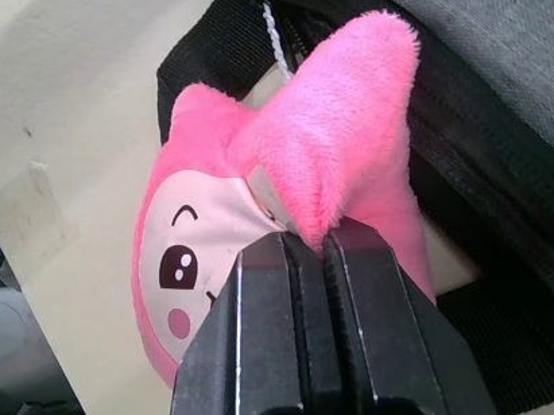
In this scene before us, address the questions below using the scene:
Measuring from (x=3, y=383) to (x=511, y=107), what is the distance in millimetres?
342

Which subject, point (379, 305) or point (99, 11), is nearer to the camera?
point (379, 305)

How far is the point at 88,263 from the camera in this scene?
19.5 centimetres

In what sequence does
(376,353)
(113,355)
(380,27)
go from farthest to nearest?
(113,355), (380,27), (376,353)

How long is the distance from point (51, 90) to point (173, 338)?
0.138 meters

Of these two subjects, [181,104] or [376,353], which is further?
[181,104]

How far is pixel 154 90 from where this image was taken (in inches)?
7.82

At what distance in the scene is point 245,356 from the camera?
0.061 meters

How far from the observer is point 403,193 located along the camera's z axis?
10.6 cm

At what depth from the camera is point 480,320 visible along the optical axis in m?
0.135

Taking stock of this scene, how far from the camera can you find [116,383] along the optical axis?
0.591ft

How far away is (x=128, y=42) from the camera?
20.6cm

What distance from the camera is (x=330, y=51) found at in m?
0.099

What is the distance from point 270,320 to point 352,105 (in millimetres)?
45

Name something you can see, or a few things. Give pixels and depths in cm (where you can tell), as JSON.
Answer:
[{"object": "thin cord", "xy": [272, 31]}, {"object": "plush", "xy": [227, 209], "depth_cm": 10.8}]

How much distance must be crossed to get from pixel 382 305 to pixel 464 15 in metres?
0.073

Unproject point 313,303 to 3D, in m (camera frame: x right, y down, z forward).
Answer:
(0.005, 0.013, 0.070)

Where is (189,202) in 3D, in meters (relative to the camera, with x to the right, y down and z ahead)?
(-0.020, -0.001, 0.120)
